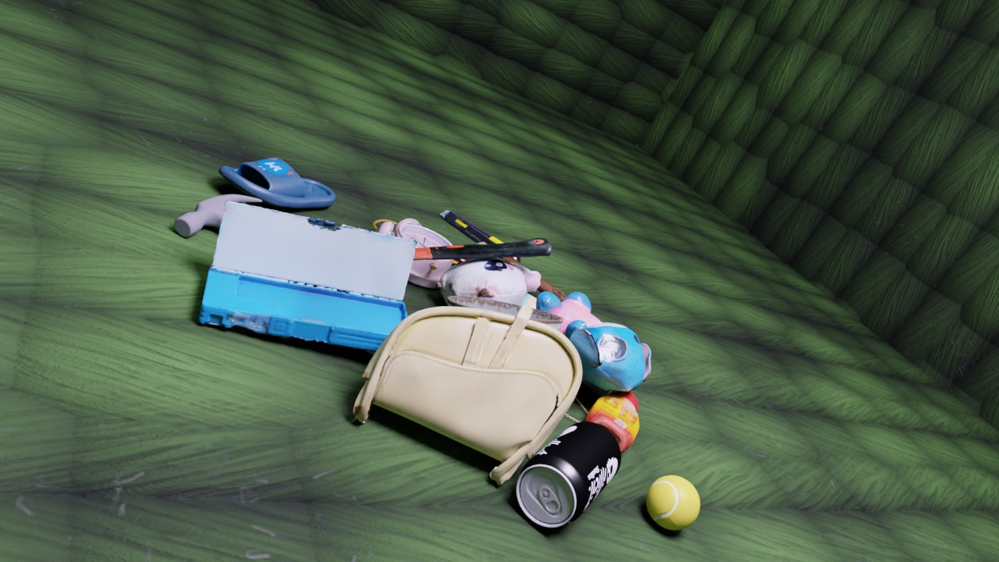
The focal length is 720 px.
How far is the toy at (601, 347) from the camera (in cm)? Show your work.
Opposite edges: (544, 291), (639, 386)
Physical size ≈ 19.8 cm
Apparent size = √((639 - 544)² + (386 - 291)²) = 134 px
Depth = focal length · physical size / apparent size = 720 · 19.8 / 134 = 106.4 cm
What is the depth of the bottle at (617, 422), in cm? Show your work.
Opposite edges: (596, 400), (637, 435)
Physical size ≈ 7.6 cm
Apparent size = √((637 - 596)² + (435 - 400)²) = 54 px
Depth = focal length · physical size / apparent size = 720 · 7.6 / 54 = 101.3 cm
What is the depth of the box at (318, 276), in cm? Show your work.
Opposite edges: (206, 277), (407, 313)
Physical size ≈ 24.5 cm
Apparent size = √((407 - 206)² + (313 - 277)²) = 204 px
Depth = focal length · physical size / apparent size = 720 · 24.5 / 204 = 86.5 cm
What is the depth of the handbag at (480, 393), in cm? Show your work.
Opposite edges: (385, 338), (563, 418)
Physical size ≈ 22.2 cm
Apparent size = √((563 - 385)² + (418 - 338)²) = 195 px
Depth = focal length · physical size / apparent size = 720 · 22.2 / 195 = 82.0 cm
